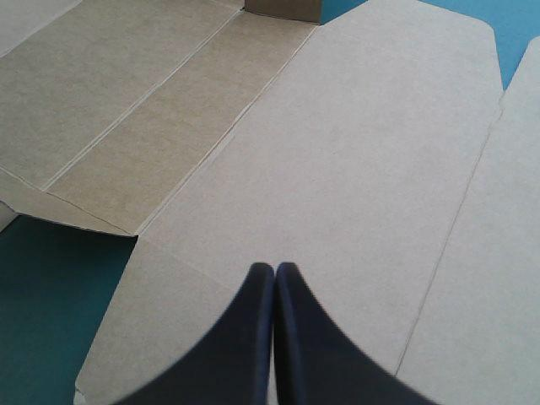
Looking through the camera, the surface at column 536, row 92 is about 36.8 centimetres away.
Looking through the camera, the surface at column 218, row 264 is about 27.8 centimetres away.
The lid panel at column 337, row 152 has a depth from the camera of 33.4 centimetres.
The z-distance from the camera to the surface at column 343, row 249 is 28.2 centimetres.
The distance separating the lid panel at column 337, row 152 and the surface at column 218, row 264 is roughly 13.1 centimetres.
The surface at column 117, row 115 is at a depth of 36.2 centimetres.
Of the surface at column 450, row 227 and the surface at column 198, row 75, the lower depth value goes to the surface at column 450, row 227.
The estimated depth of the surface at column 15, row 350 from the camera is 25.0 centimetres.
